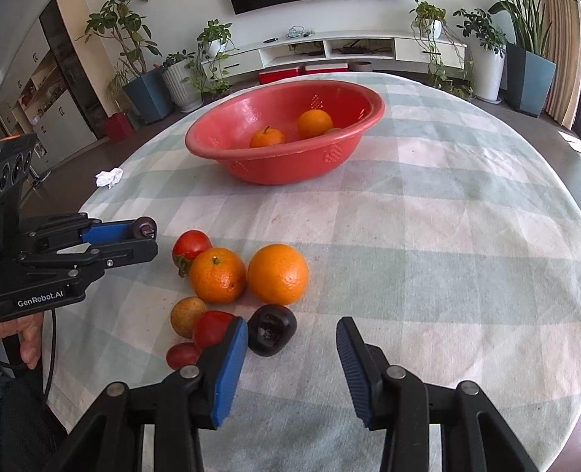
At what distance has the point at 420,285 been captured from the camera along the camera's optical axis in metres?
0.146

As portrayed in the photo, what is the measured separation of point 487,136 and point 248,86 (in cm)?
216.9

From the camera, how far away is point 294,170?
20.4cm

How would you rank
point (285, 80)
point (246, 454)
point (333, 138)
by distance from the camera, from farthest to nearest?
point (285, 80) → point (333, 138) → point (246, 454)

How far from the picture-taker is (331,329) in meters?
0.142

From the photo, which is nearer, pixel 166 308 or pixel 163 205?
pixel 166 308

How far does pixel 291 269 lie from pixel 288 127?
0.756 ft

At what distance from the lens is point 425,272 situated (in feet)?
0.497

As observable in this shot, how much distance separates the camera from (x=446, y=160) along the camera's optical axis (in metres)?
0.221

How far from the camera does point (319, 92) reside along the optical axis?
0.284 meters

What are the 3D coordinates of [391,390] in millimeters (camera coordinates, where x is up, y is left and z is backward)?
(-45, -31, -63)

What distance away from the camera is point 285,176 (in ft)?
0.687

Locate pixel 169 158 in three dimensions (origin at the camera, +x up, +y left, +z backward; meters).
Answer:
(0.116, 0.176, -0.338)

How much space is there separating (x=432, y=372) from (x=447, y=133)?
0.894ft

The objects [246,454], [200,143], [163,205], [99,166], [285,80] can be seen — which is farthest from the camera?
[99,166]

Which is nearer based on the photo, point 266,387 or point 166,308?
point 266,387

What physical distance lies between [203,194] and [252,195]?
60mm

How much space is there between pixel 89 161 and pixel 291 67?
2.386 m

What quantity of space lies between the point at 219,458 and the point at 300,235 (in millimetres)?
160

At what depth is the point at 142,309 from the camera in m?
0.177

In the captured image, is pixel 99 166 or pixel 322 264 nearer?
pixel 322 264

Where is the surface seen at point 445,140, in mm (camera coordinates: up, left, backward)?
(114, -177, -246)

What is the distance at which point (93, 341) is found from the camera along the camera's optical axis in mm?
163
